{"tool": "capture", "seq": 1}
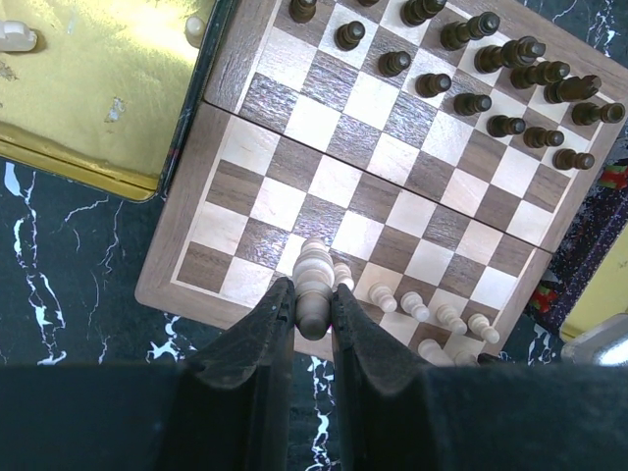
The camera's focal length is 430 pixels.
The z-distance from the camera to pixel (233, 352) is 8.3 centimetres.
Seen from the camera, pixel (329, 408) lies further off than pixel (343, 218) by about 6.9 centimetres.
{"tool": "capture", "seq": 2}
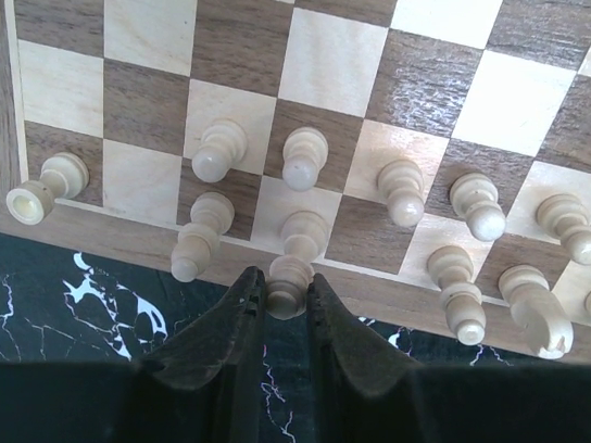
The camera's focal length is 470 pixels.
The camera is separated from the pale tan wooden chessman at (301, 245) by 17.0 centimetres.
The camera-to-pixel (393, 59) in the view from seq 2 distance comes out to 15.1 centimetres.
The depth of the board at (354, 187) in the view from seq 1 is 29.5 centimetres.
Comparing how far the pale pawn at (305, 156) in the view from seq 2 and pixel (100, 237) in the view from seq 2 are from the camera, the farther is pixel (100, 237) in the view from seq 2.
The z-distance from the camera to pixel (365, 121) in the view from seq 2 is 16.2 centimetres.
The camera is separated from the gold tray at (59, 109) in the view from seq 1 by 27.3 centimetres.
